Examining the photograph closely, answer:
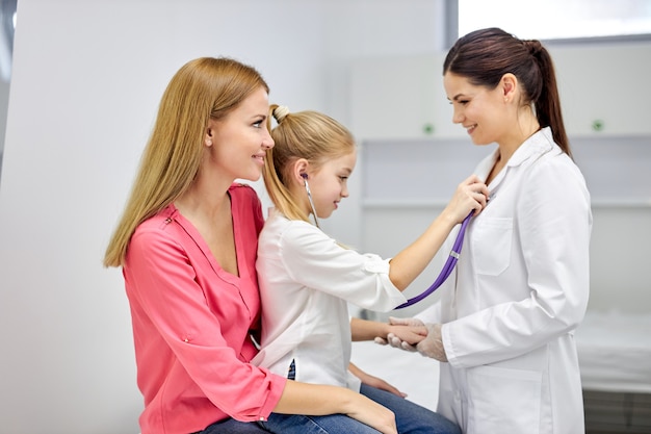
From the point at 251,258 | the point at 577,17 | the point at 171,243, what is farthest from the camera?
the point at 577,17

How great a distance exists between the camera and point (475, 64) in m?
1.37

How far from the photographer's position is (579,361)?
2492 mm

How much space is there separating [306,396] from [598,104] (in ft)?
8.67

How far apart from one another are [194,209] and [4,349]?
1.86 feet

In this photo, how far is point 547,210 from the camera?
125cm

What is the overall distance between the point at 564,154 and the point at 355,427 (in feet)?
2.39

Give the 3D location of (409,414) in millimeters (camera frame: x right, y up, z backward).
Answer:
(195, -459, -1433)

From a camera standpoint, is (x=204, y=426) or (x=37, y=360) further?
(x=37, y=360)

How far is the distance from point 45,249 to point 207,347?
65 cm

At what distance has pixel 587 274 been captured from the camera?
1.26 m

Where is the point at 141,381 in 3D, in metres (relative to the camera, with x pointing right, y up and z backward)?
(-0.38, -0.34, -1.28)

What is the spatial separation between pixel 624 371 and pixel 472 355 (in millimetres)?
1459

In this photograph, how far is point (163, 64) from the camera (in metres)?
2.03

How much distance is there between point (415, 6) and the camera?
3648 mm

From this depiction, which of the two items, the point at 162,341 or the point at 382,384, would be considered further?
the point at 382,384

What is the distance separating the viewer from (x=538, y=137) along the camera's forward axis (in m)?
1.37

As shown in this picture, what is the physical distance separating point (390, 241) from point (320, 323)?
2371 mm

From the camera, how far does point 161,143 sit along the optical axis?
123 centimetres

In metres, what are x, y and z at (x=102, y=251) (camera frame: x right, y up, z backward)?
(-0.63, -0.10, -1.75)

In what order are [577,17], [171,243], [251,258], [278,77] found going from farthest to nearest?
[577,17], [278,77], [251,258], [171,243]

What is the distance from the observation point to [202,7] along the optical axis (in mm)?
2250

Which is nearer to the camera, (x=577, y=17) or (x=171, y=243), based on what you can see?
(x=171, y=243)
